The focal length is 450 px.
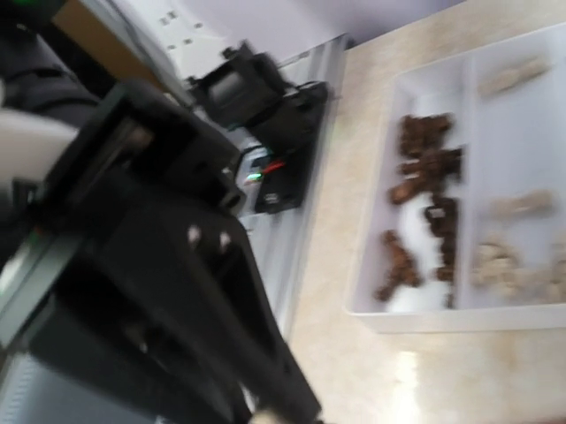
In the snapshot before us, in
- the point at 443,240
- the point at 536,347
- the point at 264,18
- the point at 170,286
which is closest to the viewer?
the point at 170,286

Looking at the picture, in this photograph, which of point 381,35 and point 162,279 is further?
point 381,35

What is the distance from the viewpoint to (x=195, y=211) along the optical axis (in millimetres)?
128

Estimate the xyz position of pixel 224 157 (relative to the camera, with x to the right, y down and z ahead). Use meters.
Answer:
(-0.018, -0.018, 0.148)

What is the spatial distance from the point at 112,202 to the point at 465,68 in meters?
0.400

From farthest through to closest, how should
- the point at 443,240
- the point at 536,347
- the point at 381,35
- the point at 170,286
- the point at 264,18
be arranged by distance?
the point at 264,18 → the point at 381,35 → the point at 443,240 → the point at 536,347 → the point at 170,286

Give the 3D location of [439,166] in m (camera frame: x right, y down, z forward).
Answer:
(0.137, -0.039, 0.370)

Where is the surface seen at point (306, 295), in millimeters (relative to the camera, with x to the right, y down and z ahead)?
(25, 74, 399)

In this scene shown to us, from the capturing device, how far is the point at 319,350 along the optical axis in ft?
1.170

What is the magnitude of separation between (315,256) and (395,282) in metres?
0.098

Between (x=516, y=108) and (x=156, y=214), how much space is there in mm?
370

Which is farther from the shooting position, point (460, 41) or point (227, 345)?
point (460, 41)

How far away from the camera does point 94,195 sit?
0.113m

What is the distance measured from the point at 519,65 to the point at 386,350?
29.1 cm

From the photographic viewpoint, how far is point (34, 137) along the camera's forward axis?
0.107m

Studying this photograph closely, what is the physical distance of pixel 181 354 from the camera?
15.0cm

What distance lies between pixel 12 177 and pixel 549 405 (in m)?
0.292

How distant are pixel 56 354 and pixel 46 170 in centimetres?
5.1

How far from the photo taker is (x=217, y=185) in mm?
152

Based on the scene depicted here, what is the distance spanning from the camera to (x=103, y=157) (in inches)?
4.67

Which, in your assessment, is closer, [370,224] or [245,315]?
[245,315]

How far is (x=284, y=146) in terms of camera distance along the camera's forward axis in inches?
20.19

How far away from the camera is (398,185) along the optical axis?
38.8cm
